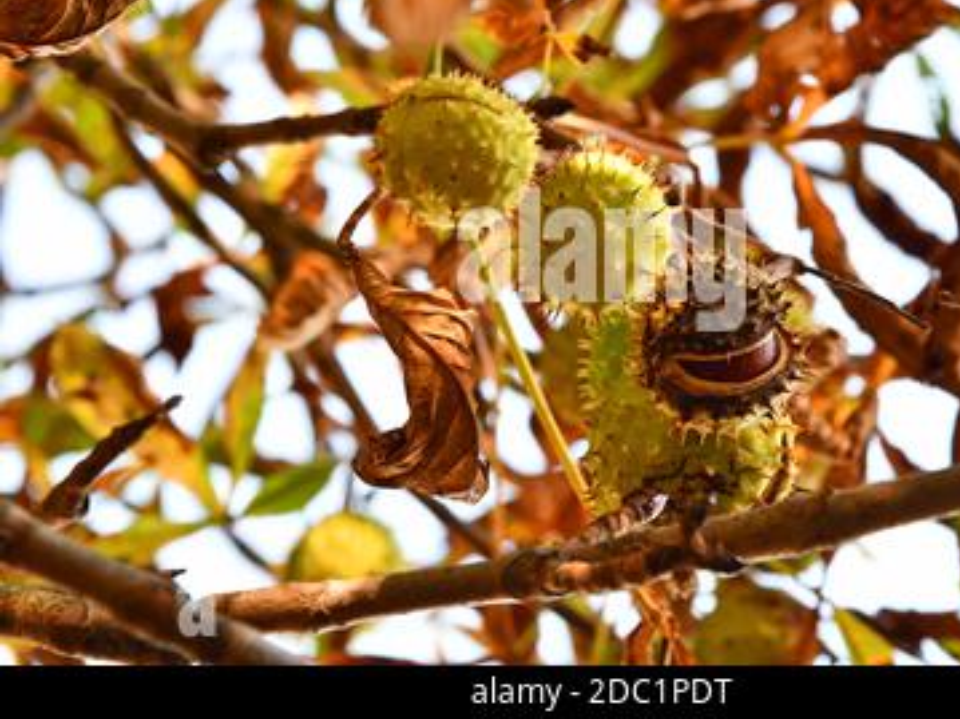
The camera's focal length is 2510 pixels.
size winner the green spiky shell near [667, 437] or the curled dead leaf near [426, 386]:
The curled dead leaf
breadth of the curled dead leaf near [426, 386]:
3.6 cm
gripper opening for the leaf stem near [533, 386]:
0.4 cm
